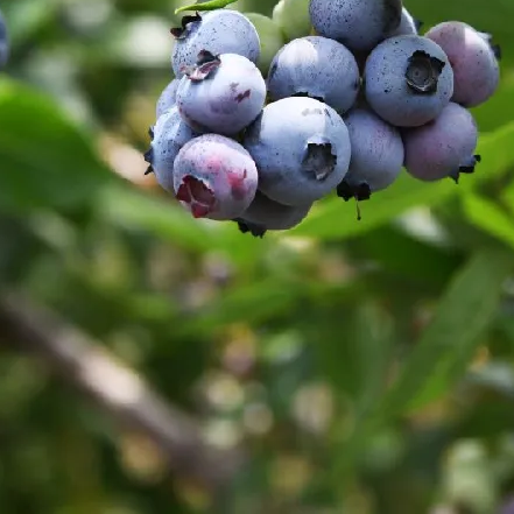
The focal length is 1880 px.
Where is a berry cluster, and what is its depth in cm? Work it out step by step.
Location: (317, 103)
Opposite edges: (146, 155), (495, 57)
Size in pixels = sqrt((495 - 146)**2 + (155 - 57)**2) = 362 px
Physical size ~ 5.2 cm
Depth = focal length * physical size / size in pixels = 1880 * 5.2 / 362 = 27.0 cm
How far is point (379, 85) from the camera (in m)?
0.270
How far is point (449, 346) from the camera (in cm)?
41.5
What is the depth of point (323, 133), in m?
0.262
